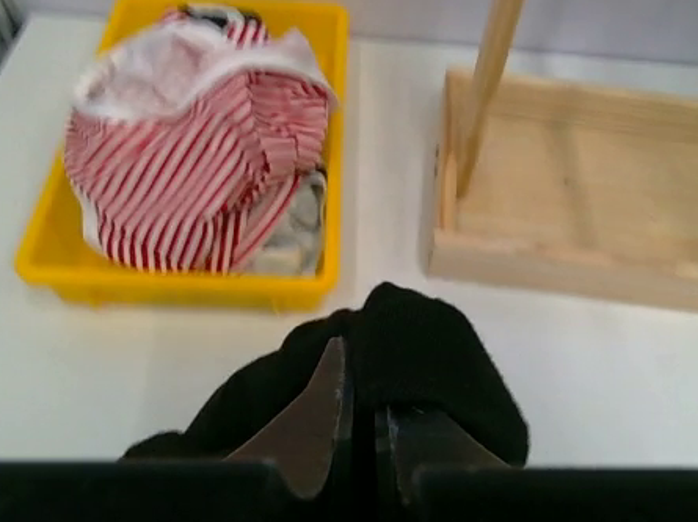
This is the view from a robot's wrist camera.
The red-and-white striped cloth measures 7.4 inches across.
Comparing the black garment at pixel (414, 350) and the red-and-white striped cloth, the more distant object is the red-and-white striped cloth.
